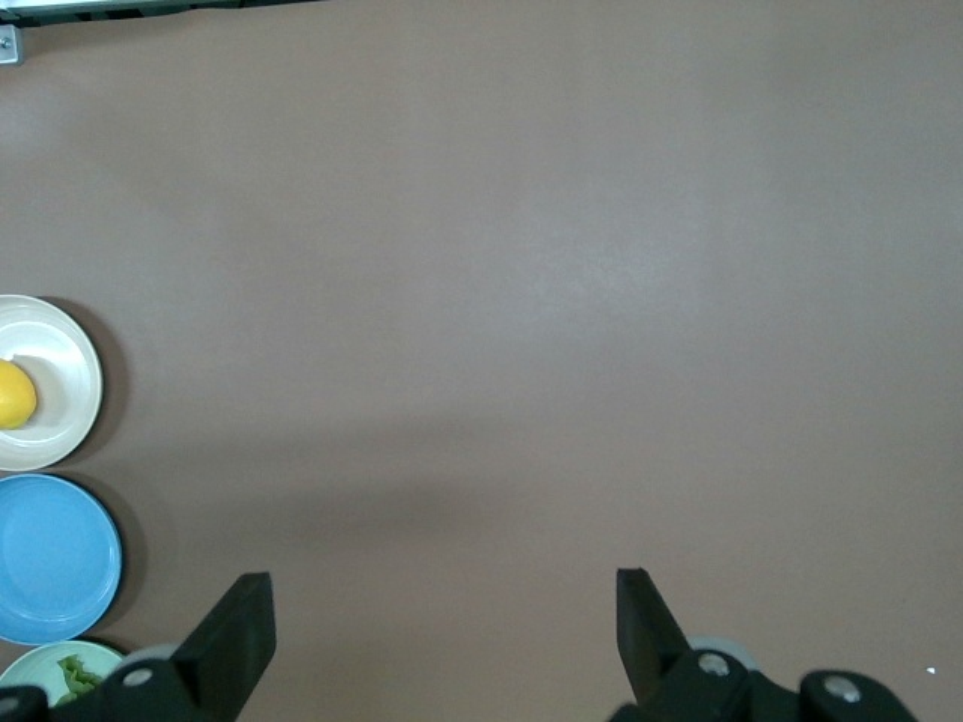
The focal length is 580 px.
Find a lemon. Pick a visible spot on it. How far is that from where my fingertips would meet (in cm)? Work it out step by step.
Where the fingertips would meet: at (447, 575), depth ≈ 16.4 cm
Lemon: at (12, 394), depth ≈ 61.7 cm
Forward = object depth - fingertip depth = 61.7 - 16.4 = 45.3 cm
Right of the fingertips ≈ -49.5 cm
Down from the fingertips ≈ -2.6 cm
Total distance = sqrt(forward^2 + right^2 + down^2) = sqrt(45.3^2 + (-49.5)^2 + (-2.6)^2) = 67.1 cm
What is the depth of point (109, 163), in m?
0.65
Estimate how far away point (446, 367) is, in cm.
64.5
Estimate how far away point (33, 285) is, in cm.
66.0
